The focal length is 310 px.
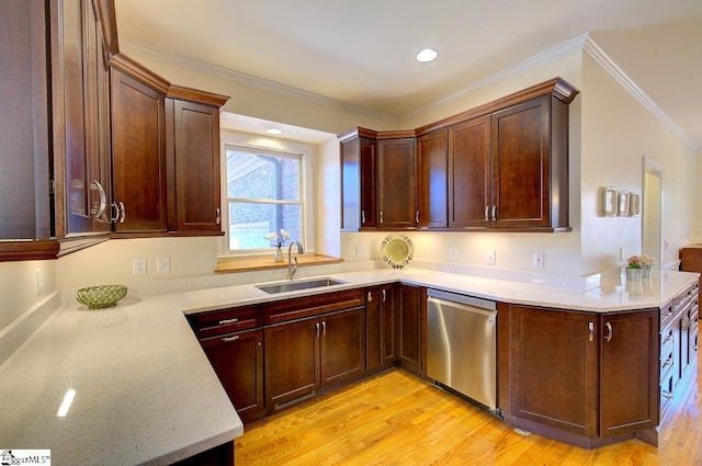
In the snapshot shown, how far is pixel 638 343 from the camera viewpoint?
75.6 inches

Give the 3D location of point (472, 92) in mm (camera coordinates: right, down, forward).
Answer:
(1162, -1347, 3000)

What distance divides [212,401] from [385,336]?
2.16 meters

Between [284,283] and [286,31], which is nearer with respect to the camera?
[286,31]

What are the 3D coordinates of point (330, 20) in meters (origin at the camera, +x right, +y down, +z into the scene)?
(-0.13, -1.39, 2.04)

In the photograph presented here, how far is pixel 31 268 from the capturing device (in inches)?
61.8

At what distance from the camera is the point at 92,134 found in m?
1.05

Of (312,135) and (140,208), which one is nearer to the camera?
(140,208)

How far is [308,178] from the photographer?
11.6 feet

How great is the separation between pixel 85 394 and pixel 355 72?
8.98 ft

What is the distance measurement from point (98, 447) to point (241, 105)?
8.54 ft

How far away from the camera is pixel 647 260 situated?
261 centimetres

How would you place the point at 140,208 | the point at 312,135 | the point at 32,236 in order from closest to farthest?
the point at 32,236 → the point at 140,208 → the point at 312,135

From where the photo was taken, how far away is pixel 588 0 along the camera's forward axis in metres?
1.85

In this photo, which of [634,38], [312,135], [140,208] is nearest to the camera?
[140,208]

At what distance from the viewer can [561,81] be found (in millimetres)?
2131

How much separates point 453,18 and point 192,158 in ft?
6.52

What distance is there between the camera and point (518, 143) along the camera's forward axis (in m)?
2.33

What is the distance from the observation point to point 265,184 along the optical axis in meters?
3.33

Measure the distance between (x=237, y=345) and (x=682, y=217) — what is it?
253 inches

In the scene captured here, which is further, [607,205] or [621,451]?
[607,205]

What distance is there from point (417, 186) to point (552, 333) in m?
1.73

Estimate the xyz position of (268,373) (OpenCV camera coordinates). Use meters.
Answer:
(-0.60, 1.01, 2.25)
